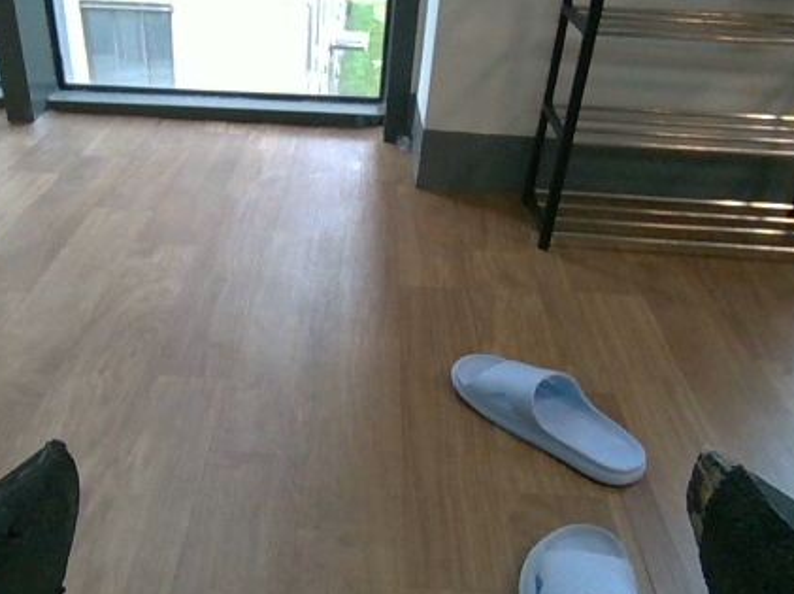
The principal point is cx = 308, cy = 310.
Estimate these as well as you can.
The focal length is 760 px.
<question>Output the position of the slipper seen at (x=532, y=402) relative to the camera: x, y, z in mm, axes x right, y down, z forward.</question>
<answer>(237, 97, 797)</answer>
